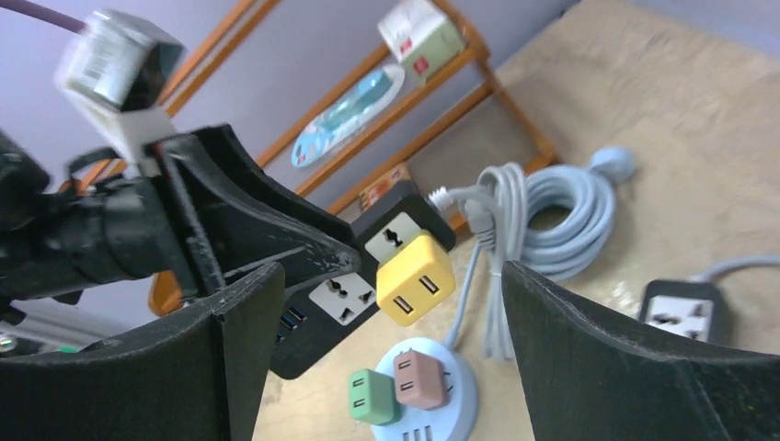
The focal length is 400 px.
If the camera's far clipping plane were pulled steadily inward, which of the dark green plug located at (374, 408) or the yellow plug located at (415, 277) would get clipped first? the dark green plug
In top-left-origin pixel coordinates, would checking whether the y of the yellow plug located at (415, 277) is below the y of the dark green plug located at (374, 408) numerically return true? yes
